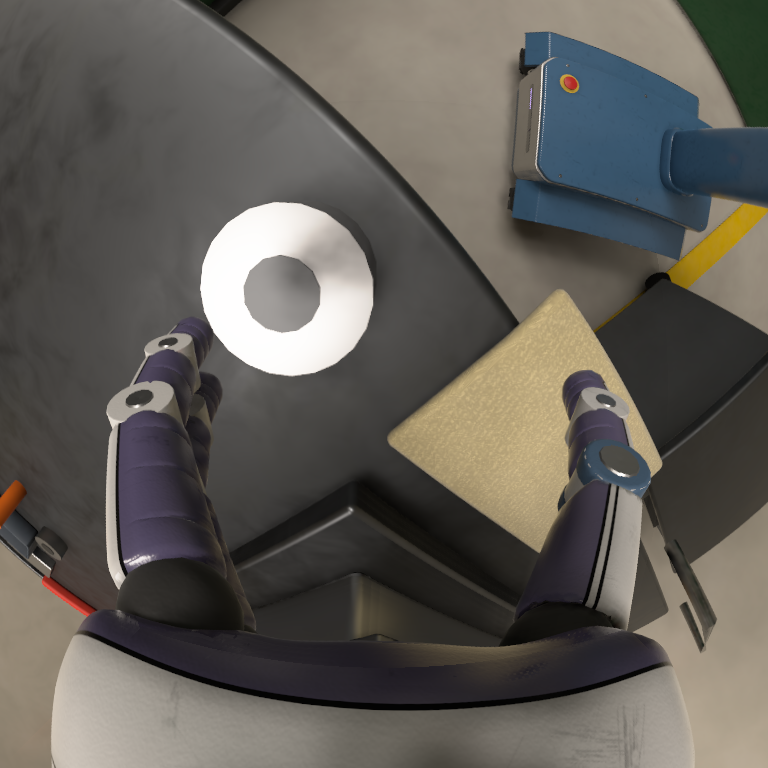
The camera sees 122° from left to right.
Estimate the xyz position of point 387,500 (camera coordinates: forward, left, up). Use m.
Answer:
(0.336, -0.003, -0.112)

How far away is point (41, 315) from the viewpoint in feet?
0.790

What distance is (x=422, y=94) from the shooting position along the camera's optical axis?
0.762 metres

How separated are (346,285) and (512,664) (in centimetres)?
17.7

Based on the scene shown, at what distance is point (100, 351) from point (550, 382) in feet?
1.270

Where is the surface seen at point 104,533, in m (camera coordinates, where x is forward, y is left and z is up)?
(0.417, 0.443, -0.237)

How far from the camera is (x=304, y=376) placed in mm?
270

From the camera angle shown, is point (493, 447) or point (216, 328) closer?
point (216, 328)

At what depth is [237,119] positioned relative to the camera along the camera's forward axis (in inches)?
6.95

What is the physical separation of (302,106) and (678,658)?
1737 mm

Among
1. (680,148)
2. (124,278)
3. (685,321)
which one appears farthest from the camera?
(685,321)

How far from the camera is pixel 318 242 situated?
0.172 meters

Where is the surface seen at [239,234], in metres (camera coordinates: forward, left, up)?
(0.169, 0.076, 0.079)

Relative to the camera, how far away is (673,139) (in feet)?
1.691

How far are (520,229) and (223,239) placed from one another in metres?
0.993

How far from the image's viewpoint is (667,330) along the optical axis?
75.2 cm

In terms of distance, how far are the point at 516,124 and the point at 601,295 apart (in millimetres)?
615

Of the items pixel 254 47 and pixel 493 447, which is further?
pixel 493 447

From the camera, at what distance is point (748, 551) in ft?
2.545

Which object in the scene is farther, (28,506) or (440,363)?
(28,506)

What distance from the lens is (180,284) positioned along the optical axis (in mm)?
233

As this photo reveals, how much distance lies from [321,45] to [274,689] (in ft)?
3.886

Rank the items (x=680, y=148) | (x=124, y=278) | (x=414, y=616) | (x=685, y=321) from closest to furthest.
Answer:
(x=124, y=278)
(x=414, y=616)
(x=680, y=148)
(x=685, y=321)
